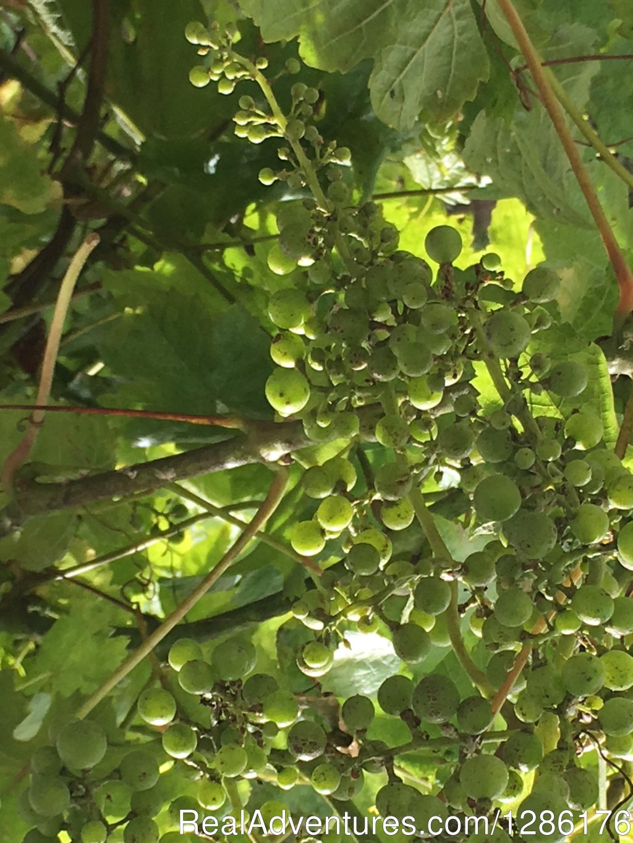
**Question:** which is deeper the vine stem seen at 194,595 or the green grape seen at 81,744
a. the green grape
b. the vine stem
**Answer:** b.

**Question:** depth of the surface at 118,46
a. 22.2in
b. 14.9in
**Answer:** b.

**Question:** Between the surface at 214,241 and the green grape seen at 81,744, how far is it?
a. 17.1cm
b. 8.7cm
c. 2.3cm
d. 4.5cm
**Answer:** a.

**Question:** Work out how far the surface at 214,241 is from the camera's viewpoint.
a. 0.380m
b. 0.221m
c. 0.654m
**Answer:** a.

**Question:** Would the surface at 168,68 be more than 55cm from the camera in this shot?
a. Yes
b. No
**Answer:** b.

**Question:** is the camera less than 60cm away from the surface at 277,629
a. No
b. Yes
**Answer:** b.

